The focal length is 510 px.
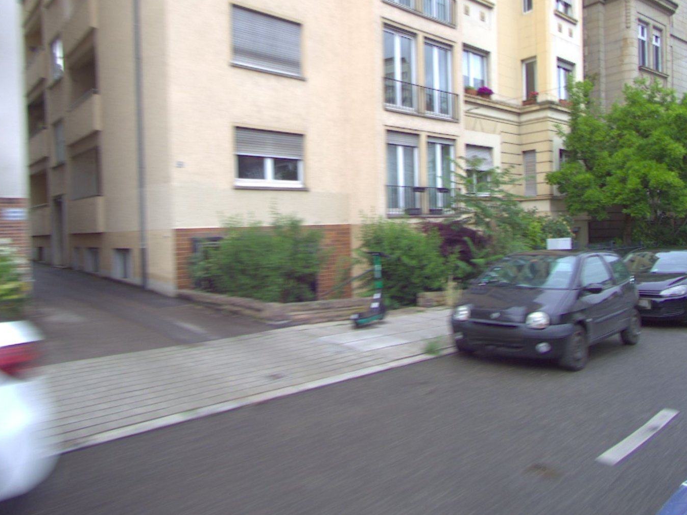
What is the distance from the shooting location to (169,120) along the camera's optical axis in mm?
10653

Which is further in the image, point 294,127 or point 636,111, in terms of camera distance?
point 636,111

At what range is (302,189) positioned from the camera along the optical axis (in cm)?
1325

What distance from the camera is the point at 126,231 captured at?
12695 mm

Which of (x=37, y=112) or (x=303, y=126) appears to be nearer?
(x=303, y=126)

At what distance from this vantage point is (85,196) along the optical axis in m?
16.2

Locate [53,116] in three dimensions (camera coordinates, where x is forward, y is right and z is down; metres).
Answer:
(16.97, -10.34, -4.86)

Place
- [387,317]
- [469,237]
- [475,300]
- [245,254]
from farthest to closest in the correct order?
[469,237] > [387,317] > [245,254] > [475,300]

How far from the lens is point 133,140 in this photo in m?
12.1

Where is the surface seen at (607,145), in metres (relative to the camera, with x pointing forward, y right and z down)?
(21.31, 10.46, -4.32)

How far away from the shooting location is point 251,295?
9.25m

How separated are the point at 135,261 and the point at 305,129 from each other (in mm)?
5512

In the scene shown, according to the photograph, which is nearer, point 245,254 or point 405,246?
point 245,254

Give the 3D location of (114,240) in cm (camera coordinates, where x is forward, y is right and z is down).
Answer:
(1335, -629, -43)

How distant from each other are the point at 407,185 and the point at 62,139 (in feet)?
39.6

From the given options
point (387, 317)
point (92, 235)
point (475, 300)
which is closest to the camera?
point (475, 300)

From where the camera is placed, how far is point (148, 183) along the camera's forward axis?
1160 cm

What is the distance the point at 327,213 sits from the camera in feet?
45.6

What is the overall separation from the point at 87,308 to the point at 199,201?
3.26 m

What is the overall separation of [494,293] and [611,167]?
14671 mm

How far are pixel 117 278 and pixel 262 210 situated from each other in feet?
15.0

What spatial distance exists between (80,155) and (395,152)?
9.62 meters

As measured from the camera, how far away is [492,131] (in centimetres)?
1934
